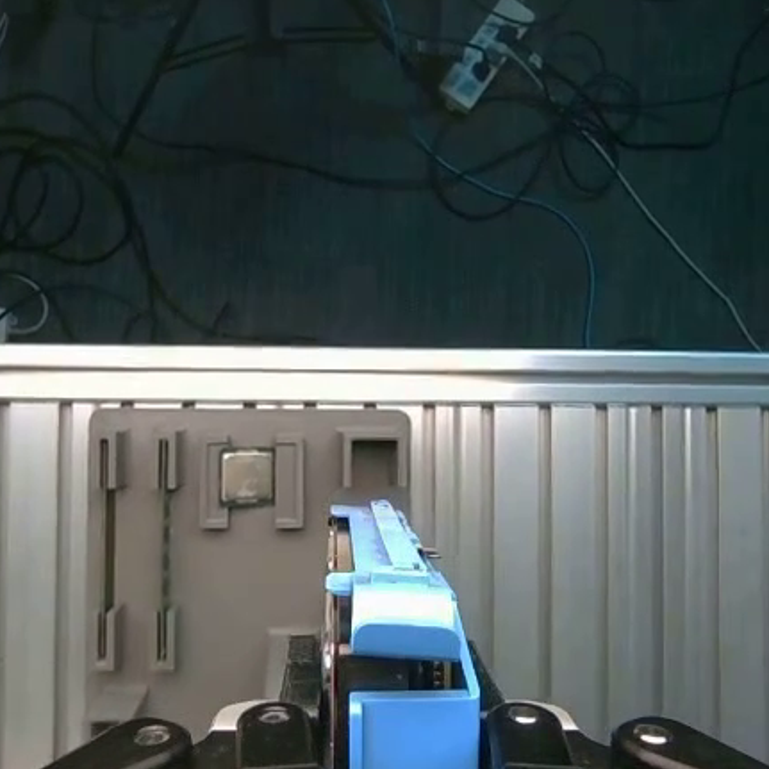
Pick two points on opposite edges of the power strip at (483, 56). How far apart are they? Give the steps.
True size ≈ 24.4 cm
Opposite edges: (449, 105), (520, 4)
Apparent size = √((520 - 449)² + (105 - 4)²) = 123 px
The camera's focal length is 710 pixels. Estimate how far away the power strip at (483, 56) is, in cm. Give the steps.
Depth = focal length × true size / apparent size = 710 × 24.4 / 123 = 140.8 cm
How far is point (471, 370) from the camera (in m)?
0.479
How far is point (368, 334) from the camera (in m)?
1.310
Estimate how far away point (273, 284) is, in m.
1.304
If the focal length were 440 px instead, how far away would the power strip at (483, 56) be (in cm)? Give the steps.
Depth = focal length × true size / apparent size = 440 × 24.4 / 123 = 87.3 cm
